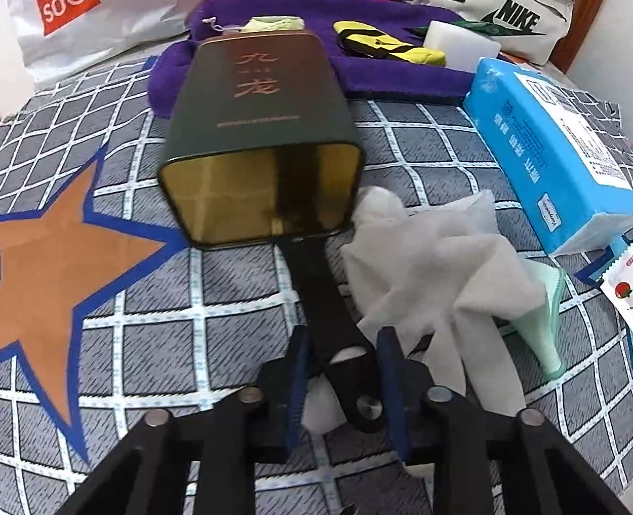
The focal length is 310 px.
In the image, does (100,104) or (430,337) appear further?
(100,104)

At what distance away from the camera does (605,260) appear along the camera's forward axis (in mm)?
164

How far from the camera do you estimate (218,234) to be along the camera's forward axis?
141mm

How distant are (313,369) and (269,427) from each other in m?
0.04

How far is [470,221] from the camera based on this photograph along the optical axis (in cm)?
13.0

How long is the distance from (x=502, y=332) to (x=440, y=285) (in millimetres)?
54

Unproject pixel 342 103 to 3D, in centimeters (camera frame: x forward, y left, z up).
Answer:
(11.7, -1.0, 6.3)

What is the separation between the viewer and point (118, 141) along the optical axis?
0.18 metres

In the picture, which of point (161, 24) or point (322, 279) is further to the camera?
point (161, 24)

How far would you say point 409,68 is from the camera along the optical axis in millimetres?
196

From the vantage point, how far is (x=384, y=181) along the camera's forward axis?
0.18m

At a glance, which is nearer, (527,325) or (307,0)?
(527,325)

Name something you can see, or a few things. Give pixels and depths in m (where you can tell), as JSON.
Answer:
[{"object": "crumpled white cloth glove", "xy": [428, 270], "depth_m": 0.116}, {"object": "beige Nike canvas bag", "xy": [494, 1]}, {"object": "white sponge block", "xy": [455, 43], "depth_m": 0.231}, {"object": "mint green folded cloth", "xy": [545, 320], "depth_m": 0.113}, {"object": "purple towel", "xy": [398, 79], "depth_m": 0.201}, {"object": "yellow-and-black sock", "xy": [389, 43]}]

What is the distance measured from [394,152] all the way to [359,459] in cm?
17.8

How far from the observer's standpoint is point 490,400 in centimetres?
11.3

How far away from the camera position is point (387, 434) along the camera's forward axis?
111 millimetres

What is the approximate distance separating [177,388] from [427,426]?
0.326 ft

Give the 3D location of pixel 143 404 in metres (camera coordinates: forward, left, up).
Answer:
(0.108, 0.076, -0.062)
